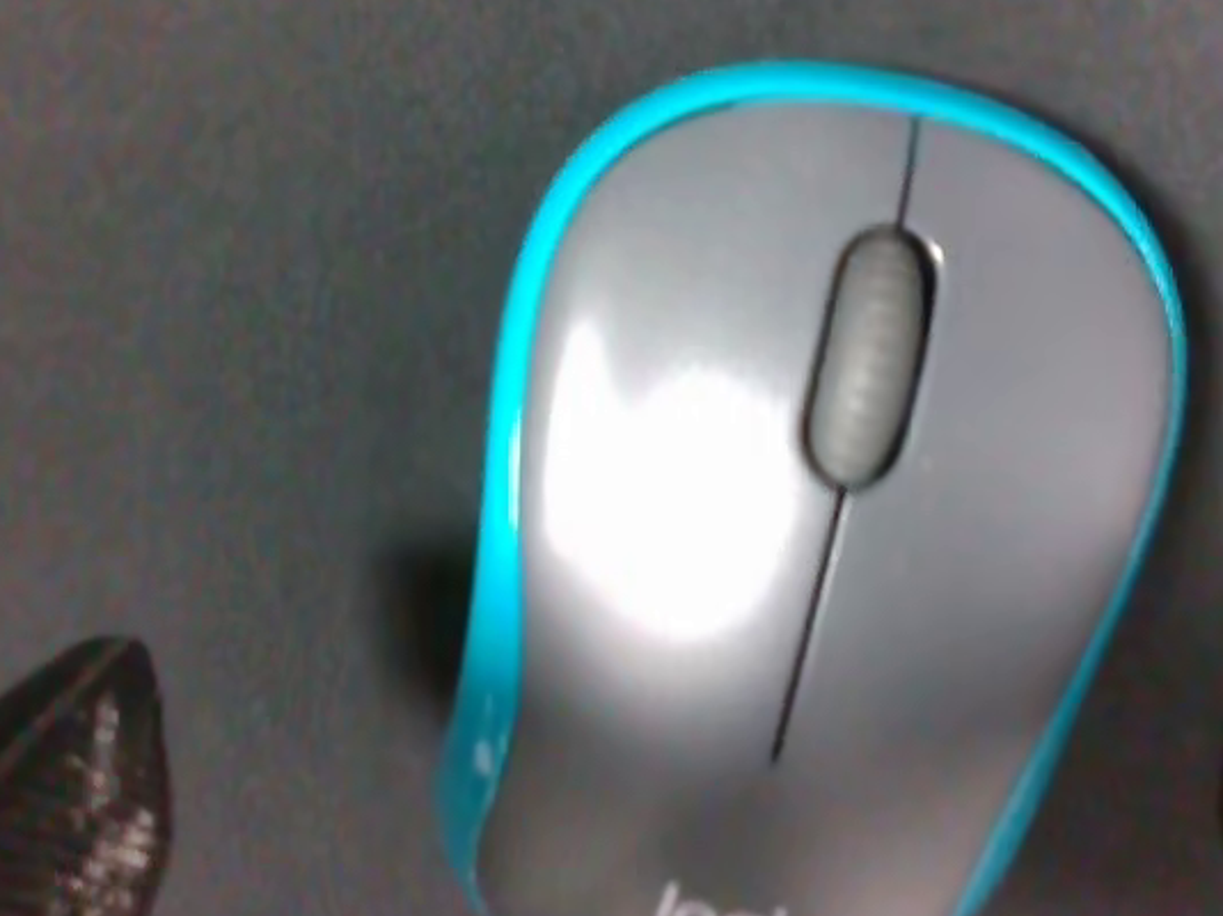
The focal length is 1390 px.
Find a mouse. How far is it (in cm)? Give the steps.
Location: (837, 406)
Opposite edges: (485, 468), (1143, 556)
Span in the image = sqrt((1143 - 485)^2 + (556 - 468)^2) = 664 px
Physical span ≈ 5.2 cm
Distance from the camera = focal length * physical span / span in the image = 1390 * 5.2 / 664 = 10.9 cm
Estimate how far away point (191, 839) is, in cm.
16.0
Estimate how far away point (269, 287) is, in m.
0.133
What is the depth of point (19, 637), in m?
0.150
